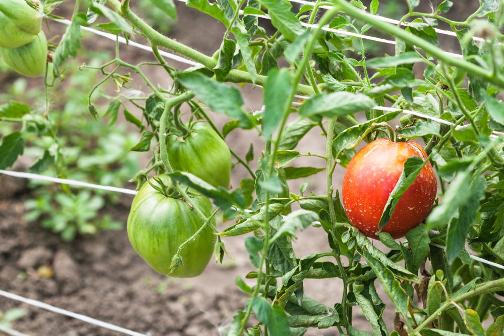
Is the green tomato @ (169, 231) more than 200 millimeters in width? No.
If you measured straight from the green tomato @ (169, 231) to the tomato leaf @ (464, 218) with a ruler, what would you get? Approx. 291 millimeters.
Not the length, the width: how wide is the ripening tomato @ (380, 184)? Approx. 80 millimeters.
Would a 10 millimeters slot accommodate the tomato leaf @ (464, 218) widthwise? No.
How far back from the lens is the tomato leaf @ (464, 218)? Approx. 655 millimeters.
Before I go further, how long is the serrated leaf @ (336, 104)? Approx. 53 millimeters.
